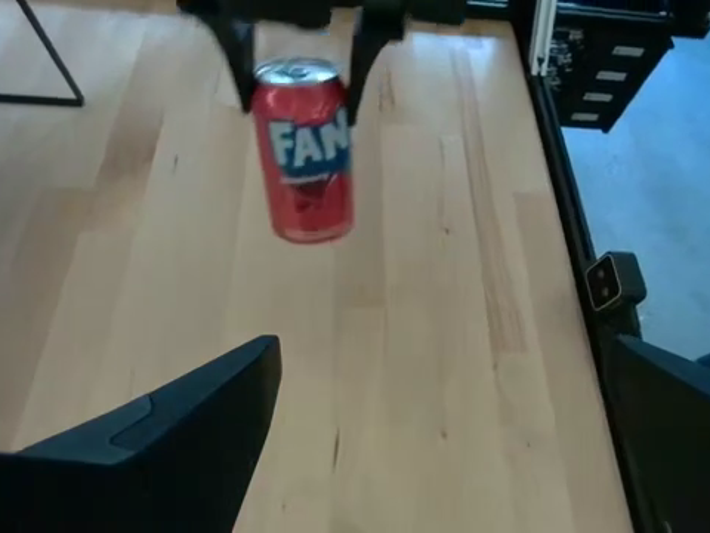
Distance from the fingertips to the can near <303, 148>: 229 millimetres.
